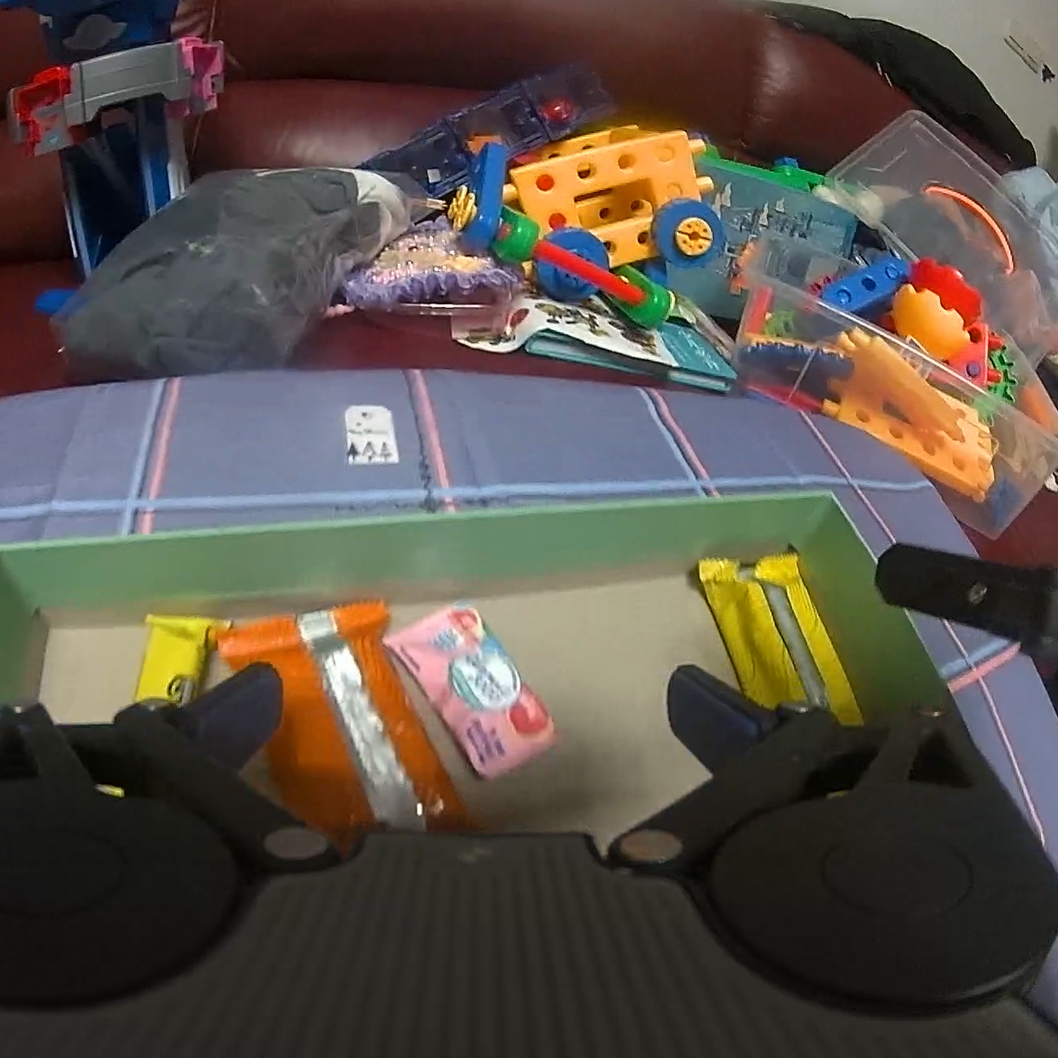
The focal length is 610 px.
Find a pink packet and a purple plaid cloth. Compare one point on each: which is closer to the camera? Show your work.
Pink packet: pixel (449, 652), depth ≈ 23.4 cm
Purple plaid cloth: pixel (223, 449), depth ≈ 30.8 cm
Depths: 23.4 < 30.8
Closer to the camera: pink packet
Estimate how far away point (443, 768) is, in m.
0.197
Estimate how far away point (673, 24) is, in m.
0.562
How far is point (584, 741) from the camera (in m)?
0.230
